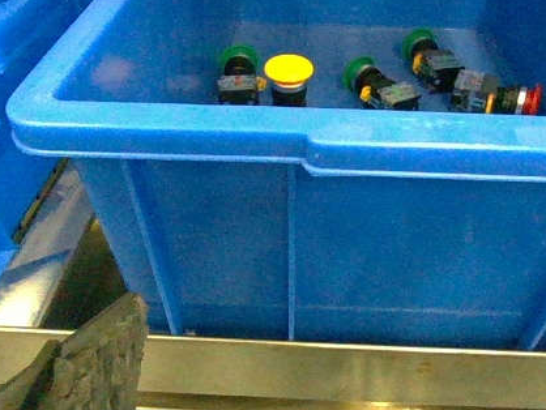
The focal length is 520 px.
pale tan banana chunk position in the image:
No pale tan banana chunk in this image
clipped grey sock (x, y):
Clipped grey sock not visible
dark switch (x, y):
(x=494, y=98)
